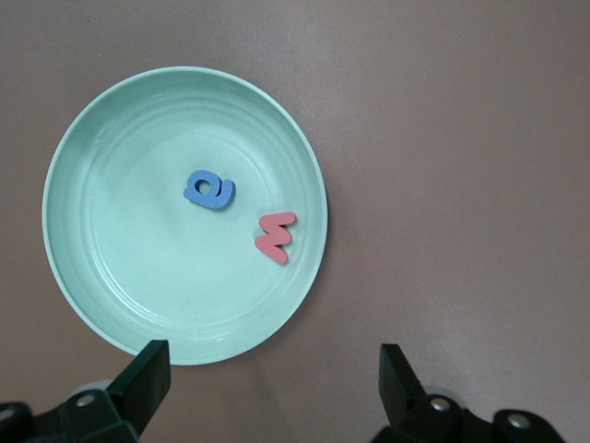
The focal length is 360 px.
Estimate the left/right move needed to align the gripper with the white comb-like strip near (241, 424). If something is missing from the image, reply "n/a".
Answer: n/a
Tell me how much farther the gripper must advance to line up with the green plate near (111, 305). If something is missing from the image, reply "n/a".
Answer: ~9.3 centimetres
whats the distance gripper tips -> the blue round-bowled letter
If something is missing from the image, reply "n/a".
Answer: ~13.3 centimetres
